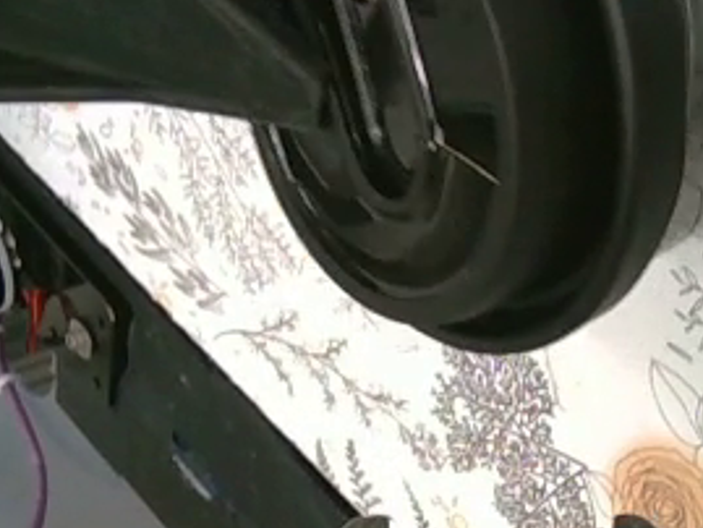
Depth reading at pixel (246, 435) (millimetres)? 440 mm
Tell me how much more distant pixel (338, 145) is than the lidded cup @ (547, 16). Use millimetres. 41 mm
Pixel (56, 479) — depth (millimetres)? 624 mm
